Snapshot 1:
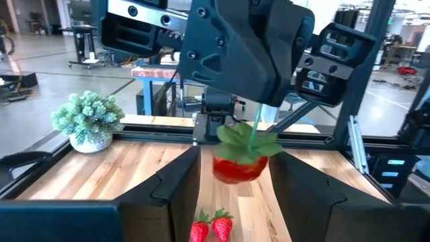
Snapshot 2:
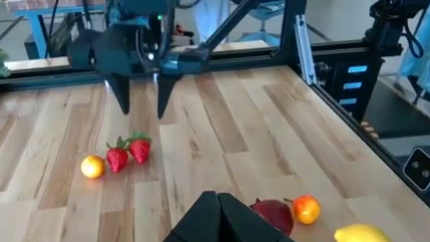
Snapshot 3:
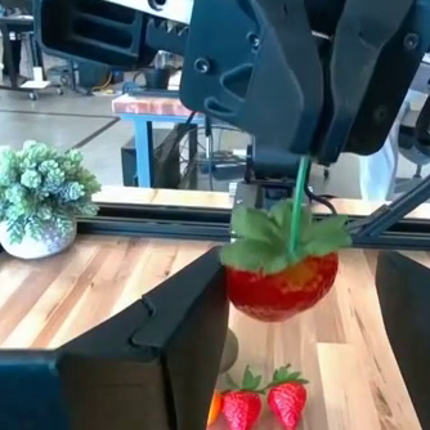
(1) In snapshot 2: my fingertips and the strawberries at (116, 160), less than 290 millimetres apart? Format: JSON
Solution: {"estimate": false}
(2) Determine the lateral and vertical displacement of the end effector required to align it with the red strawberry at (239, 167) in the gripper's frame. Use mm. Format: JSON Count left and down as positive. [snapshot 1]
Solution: {"left_mm": -2, "down_mm": 4}
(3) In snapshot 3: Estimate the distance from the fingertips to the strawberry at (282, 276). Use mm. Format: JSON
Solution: {"estimate_mm": 9}
